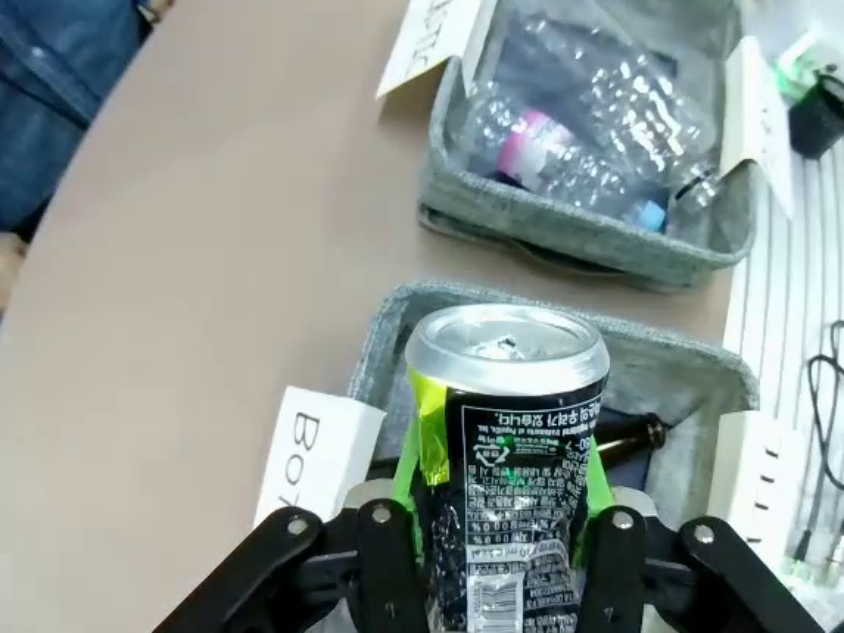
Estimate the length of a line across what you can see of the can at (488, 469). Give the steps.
Real span ≈ 3.8 cm
Edge pixels: (419, 469), (585, 469)
Span in pixels = 585 - 419 = 166 px
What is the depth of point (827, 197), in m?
0.591
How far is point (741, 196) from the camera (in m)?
0.332
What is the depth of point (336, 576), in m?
0.107
